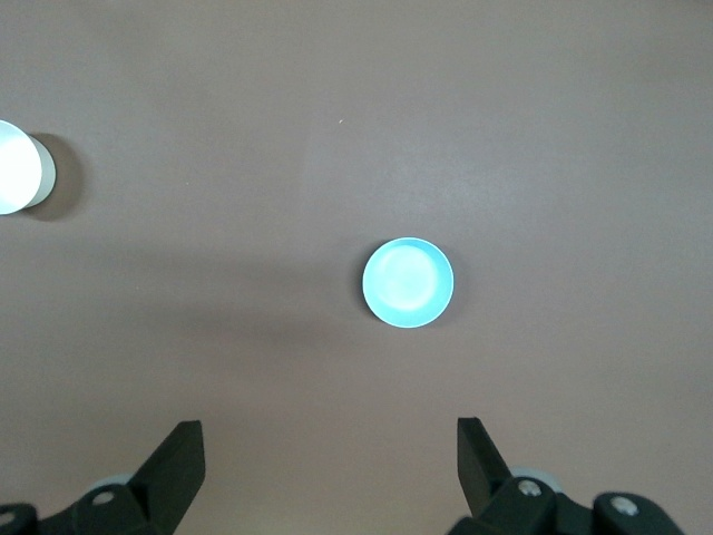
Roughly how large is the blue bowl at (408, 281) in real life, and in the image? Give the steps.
Actual span ≈ 12.5 cm
Edges: (361, 283), (453, 283)
Span in pixels = 453 − 361 = 92 px
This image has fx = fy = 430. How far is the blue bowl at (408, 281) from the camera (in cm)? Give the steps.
Depth = focal length × actual span ÷ span in pixels = 430 × 12.5 ÷ 92 = 58.4 cm
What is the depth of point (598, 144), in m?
0.589
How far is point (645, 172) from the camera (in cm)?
59.3
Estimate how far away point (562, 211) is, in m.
0.600
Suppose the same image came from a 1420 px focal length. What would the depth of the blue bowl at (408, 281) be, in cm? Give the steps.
Depth = focal length × actual span ÷ span in pixels = 1420 × 12.5 ÷ 92 = 192.9 cm
